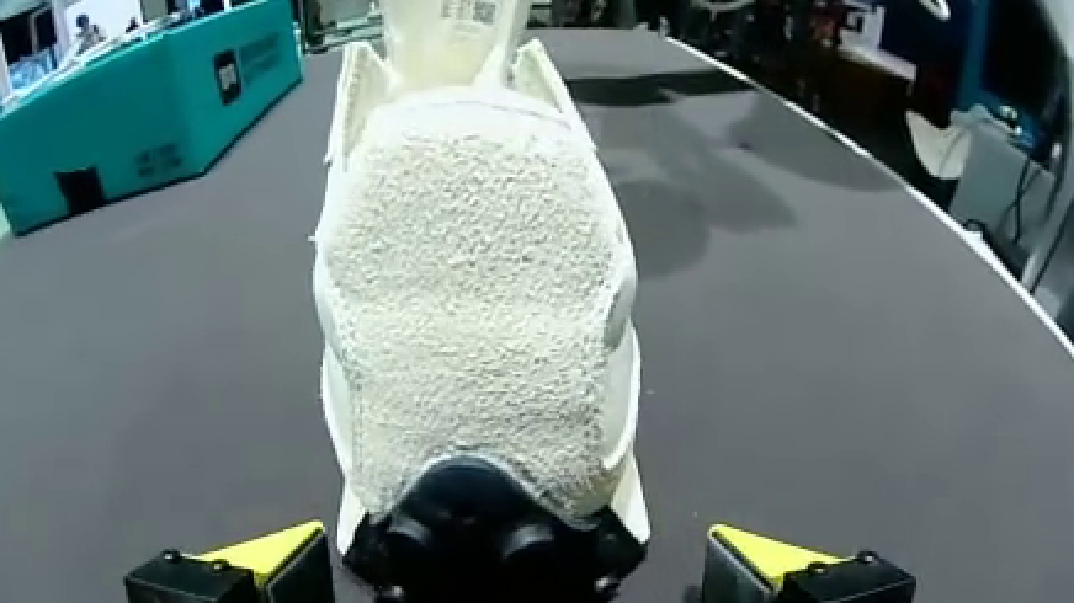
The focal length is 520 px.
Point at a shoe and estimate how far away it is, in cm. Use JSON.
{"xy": [479, 264], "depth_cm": 10.1}
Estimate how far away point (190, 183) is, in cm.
37.3
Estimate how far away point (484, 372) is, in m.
0.101
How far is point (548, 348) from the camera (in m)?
0.102
